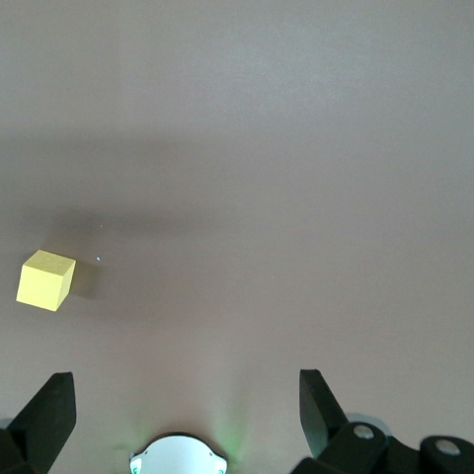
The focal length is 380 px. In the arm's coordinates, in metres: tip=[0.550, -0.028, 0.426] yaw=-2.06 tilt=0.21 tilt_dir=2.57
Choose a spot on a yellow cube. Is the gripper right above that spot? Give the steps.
Yellow cube: at (46, 272)
Where the gripper would land: (207, 186)
Error right in the image ~ -0.231 m
Error up in the image ~ -0.111 m
Image right, in the arm's axes = (cos(yaw), sin(yaw)) = (cos(-2.06), sin(-2.06)) = (-0.470, -0.883)
Image up, in the arm's axes = (-sin(yaw), cos(yaw)) = (0.883, -0.470)
Move = error right * image right + error up * image up = -0.231 * (-0.470, -0.883) + (-0.111) * (0.883, -0.470) = (0.011, 0.256) m
Target = tip + move = (0.550, -0.028) + (0.011, 0.256) = (0.561, 0.228) m
Distance to move = sqrt(0.011**2 + 0.256**2) = 0.256 m
Lined up (within 0.02 m)? 0.256 >= 0.02, so no
